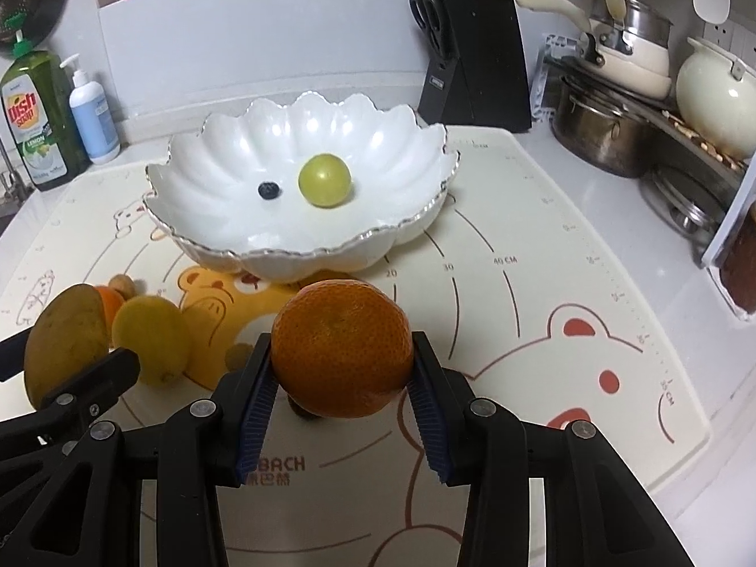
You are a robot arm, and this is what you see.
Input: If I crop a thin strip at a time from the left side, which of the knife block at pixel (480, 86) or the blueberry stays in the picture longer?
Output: the knife block
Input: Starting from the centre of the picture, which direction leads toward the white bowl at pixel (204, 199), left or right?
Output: left
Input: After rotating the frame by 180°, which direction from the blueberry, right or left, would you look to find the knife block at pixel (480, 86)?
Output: left
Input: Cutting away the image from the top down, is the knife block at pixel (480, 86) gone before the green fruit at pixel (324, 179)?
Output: yes
